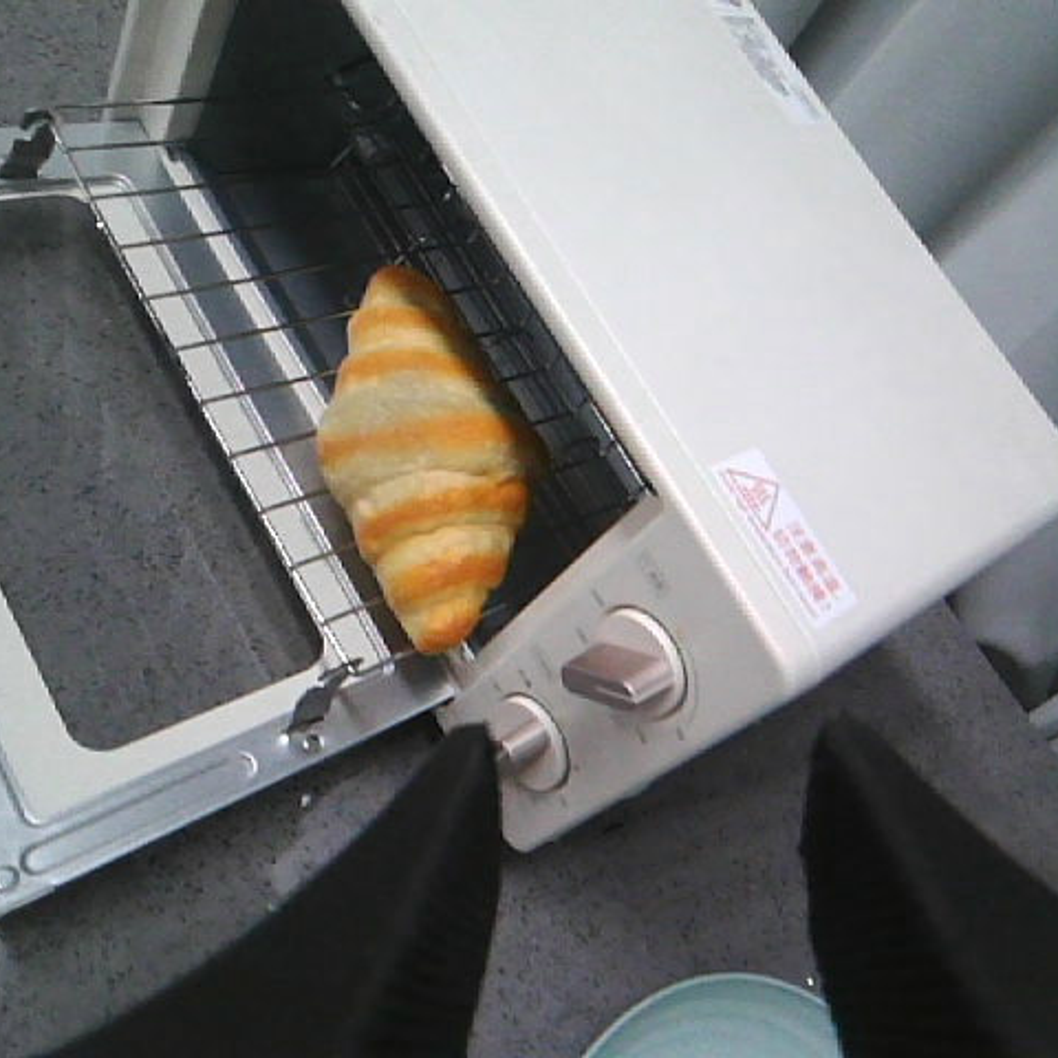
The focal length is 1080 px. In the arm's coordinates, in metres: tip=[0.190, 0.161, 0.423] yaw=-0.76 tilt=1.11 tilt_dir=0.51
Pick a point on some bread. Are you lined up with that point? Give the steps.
Bread: pixel (426, 452)
Spot straight below the gripper: below the image
Gap right in the image ≈ 0.016 m
Gap up in the image ≈ 0.197 m
Image right, in the arm's axes = (cos(yaw), sin(yaw)) = (cos(-0.76), sin(-0.76)) = (0.725, -0.689)
Image up, in the arm's axes = (-sin(yaw), cos(yaw)) = (0.689, 0.725)
Move = gap right × image right + gap up × image up = 0.016 × (0.725, -0.689) + 0.197 × (0.689, 0.725) = (0.147, 0.132) m
Target = tip + move = (0.190, 0.161) + (0.147, 0.132) = (0.337, 0.293) m
Distance to move = √(0.147² + 0.132²) = 0.198 m
Lined up (within 0.02 m)? 0.198 ≥ 0.02, so no
